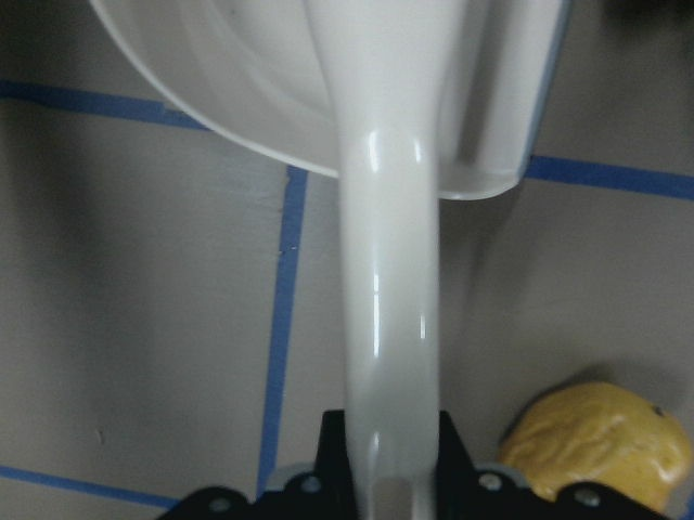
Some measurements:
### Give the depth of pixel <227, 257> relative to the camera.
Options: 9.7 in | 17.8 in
9.7 in

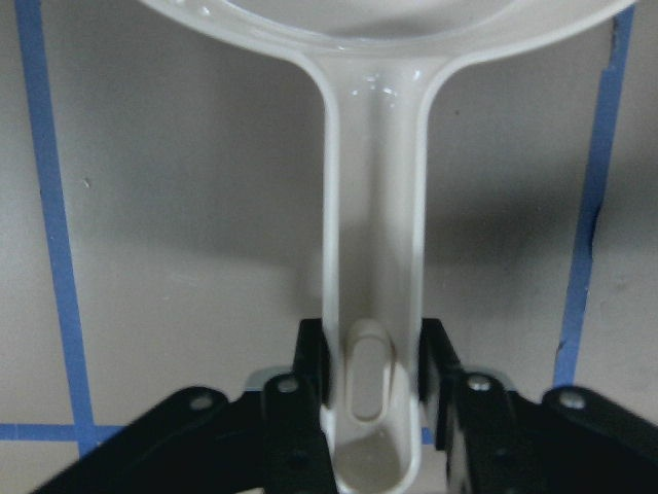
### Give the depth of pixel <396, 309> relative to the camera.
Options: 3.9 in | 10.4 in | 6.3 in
6.3 in

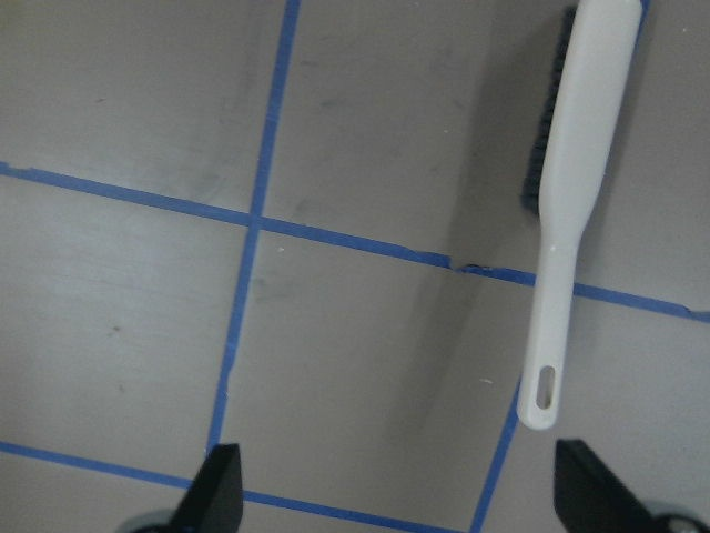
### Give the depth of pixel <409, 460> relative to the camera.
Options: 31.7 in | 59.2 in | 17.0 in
17.0 in

